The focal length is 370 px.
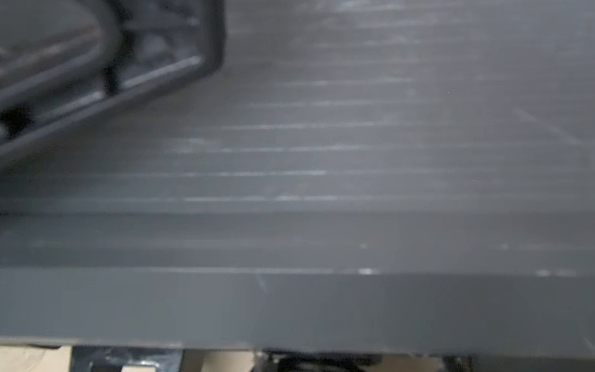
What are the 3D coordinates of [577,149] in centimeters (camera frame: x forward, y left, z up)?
(6.5, -5.5, 0.7)

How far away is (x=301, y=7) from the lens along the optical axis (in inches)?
3.34

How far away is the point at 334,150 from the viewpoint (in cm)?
7.5

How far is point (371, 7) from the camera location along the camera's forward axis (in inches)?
3.25

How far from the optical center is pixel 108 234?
0.079 meters

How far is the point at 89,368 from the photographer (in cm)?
10.8

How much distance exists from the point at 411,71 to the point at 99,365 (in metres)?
0.105

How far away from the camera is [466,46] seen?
0.076 metres

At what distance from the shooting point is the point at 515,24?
0.075 metres

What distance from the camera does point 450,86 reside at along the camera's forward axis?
0.075m

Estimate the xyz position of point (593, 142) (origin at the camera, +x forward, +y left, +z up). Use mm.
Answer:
(64, -58, 8)

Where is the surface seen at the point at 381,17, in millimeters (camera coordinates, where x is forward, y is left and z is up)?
(82, -19, 36)

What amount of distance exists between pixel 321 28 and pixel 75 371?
10.3 cm

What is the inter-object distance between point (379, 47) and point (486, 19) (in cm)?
2.5

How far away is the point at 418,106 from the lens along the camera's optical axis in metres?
0.075
